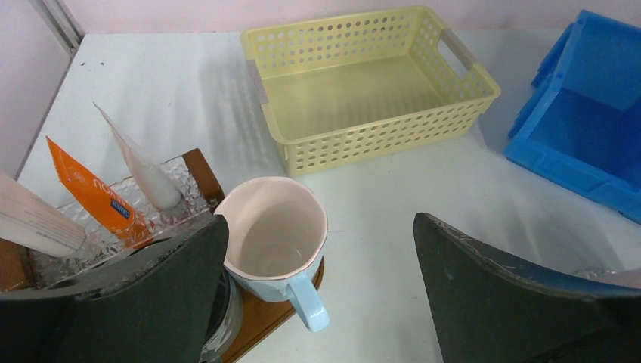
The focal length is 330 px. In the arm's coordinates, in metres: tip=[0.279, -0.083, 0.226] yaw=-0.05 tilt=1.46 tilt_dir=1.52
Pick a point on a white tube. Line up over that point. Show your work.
White tube: pixel (36, 227)
Going straight down, the gripper lands at: (314, 284)
Error right in the image ~ -0.214 m
Error up in the image ~ 0.041 m
Image right, in the arm's axes = (cos(yaw), sin(yaw)) = (cos(-0.05), sin(-0.05)) = (0.999, -0.050)
Image up, in the arm's axes = (-sin(yaw), cos(yaw)) = (0.050, 0.999)
Move = error right * image right + error up * image up = -0.214 * (0.999, -0.050) + 0.041 * (0.050, 0.999) = (-0.212, 0.052) m
New position = tip + move = (0.279, -0.083) + (-0.212, 0.052) = (0.067, -0.031) m
Length of the move = sqrt((-0.212)**2 + 0.052**2) = 0.218 m
Lined up before the move (within 0.02 m)? 0.218 >= 0.02, so no
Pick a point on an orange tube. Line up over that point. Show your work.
Orange tube: pixel (103, 203)
Going straight down, the gripper lands at: (314, 284)
Error right in the image ~ -0.178 m
Error up in the image ~ 0.067 m
Image right, in the arm's axes = (cos(yaw), sin(yaw)) = (cos(-0.05), sin(-0.05)) = (0.999, -0.050)
Image up, in the arm's axes = (-sin(yaw), cos(yaw)) = (0.050, 0.999)
Move = error right * image right + error up * image up = -0.178 * (0.999, -0.050) + 0.067 * (0.050, 0.999) = (-0.174, 0.076) m
New position = tip + move = (0.279, -0.083) + (-0.174, 0.076) = (0.105, -0.007) m
Length of the move = sqrt((-0.174)**2 + 0.076**2) = 0.190 m
Lined up before the move (within 0.02 m)? 0.190 >= 0.02, so no
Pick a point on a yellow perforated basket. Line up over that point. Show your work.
Yellow perforated basket: pixel (366, 96)
Going straight down, the gripper lands at: (314, 284)
Error right in the image ~ 0.079 m
Error up in the image ~ 0.324 m
Image right, in the arm's axes = (cos(yaw), sin(yaw)) = (cos(-0.05), sin(-0.05)) = (0.999, -0.050)
Image up, in the arm's axes = (-sin(yaw), cos(yaw)) = (0.050, 0.999)
Move = error right * image right + error up * image up = 0.079 * (0.999, -0.050) + 0.324 * (0.050, 0.999) = (0.095, 0.320) m
New position = tip + move = (0.279, -0.083) + (0.095, 0.320) = (0.374, 0.237) m
Length of the move = sqrt(0.095**2 + 0.320**2) = 0.334 m
Lined up before the move (within 0.02 m)? 0.334 >= 0.02, so no
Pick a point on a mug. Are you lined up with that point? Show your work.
Mug: pixel (274, 215)
Going straight down, the gripper lands at: (314, 284)
Error right in the image ~ -0.034 m
Error up in the image ~ 0.064 m
Image right, in the arm's axes = (cos(yaw), sin(yaw)) = (cos(-0.05), sin(-0.05)) = (0.999, -0.050)
Image up, in the arm's axes = (-sin(yaw), cos(yaw)) = (0.050, 0.999)
Move = error right * image right + error up * image up = -0.034 * (0.999, -0.050) + 0.064 * (0.050, 0.999) = (-0.031, 0.066) m
New position = tip + move = (0.279, -0.083) + (-0.031, 0.066) = (0.248, -0.017) m
Length of the move = sqrt((-0.031)**2 + 0.066**2) = 0.073 m
Lined up (within 0.02 m)? 0.073 >= 0.02, so no
